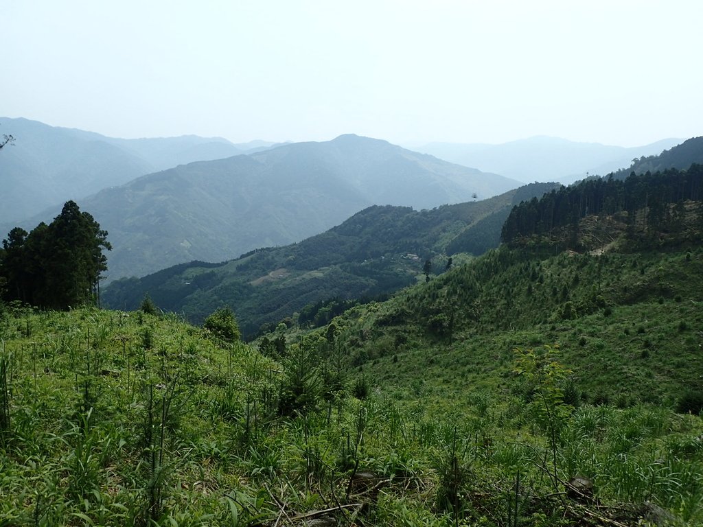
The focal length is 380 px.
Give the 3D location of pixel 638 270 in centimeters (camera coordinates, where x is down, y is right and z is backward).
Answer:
(87, 3813, -5109)

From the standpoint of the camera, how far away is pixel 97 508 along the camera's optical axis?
391 centimetres

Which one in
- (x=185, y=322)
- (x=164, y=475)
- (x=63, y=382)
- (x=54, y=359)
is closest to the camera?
(x=164, y=475)

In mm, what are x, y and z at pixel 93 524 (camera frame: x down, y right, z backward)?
(2501, -2468, -3686)

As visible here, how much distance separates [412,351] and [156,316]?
1601 inches

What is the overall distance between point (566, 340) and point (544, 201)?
49.9m

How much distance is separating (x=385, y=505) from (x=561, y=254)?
221 ft

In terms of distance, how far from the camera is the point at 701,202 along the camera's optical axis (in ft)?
202

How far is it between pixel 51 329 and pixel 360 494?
10851 millimetres

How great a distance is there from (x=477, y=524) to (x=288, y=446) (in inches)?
104

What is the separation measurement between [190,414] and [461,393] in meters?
22.6

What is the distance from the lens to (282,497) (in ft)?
14.3

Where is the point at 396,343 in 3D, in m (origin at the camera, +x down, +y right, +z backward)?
(12.30, 6.91, -59.19)

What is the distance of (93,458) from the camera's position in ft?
15.1

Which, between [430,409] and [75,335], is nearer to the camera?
[75,335]

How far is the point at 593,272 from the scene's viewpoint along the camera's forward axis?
5403 centimetres

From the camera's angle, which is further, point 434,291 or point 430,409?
point 434,291

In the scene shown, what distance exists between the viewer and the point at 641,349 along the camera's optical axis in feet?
96.5

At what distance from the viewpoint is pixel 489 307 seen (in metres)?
58.5

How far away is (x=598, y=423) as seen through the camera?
444 inches

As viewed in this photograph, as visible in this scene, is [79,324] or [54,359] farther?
[79,324]

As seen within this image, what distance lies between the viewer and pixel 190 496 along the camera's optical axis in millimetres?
4246

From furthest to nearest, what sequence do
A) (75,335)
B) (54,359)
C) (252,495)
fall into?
(75,335)
(54,359)
(252,495)
